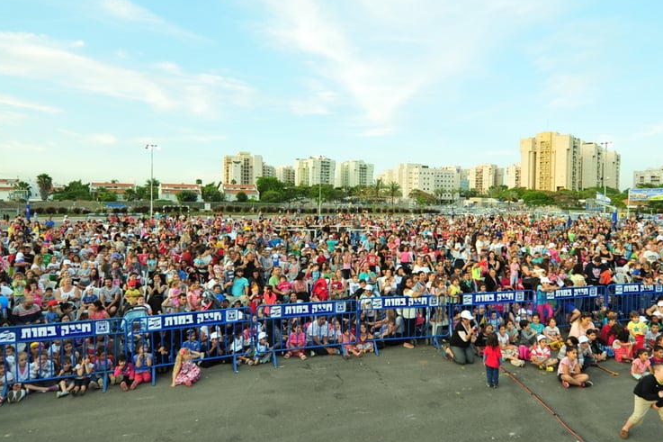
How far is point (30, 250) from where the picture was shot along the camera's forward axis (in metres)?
16.8

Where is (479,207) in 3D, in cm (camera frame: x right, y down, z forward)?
(2485, -209, 7139)

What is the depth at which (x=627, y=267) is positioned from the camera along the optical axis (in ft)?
43.3

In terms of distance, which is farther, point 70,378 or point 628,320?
point 628,320

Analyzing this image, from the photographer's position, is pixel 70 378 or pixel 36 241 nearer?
pixel 70 378

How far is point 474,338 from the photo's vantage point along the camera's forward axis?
30.3 ft

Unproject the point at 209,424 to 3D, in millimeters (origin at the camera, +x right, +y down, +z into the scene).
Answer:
(-1805, 3073, 6763)

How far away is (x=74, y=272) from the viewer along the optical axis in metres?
13.7

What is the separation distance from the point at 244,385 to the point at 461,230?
19.5 m

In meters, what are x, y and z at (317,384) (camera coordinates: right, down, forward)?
(-0.23, 3.03, 8.13)

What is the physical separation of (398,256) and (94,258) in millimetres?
10771

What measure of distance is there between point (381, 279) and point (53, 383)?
7.22 metres

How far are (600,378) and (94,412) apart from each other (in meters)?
9.06

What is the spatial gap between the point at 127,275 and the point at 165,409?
8409 millimetres

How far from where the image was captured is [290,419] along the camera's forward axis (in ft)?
22.5

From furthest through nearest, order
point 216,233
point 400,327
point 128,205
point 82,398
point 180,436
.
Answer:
1. point 128,205
2. point 216,233
3. point 400,327
4. point 82,398
5. point 180,436

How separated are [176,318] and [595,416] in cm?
751

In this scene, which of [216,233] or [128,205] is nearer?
[216,233]

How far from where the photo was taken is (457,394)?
7.61 m

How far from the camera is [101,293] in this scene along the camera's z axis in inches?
436

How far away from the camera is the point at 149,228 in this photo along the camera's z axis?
90.5ft

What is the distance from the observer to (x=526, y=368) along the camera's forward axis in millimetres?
8773

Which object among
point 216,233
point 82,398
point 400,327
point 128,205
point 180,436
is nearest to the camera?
point 180,436
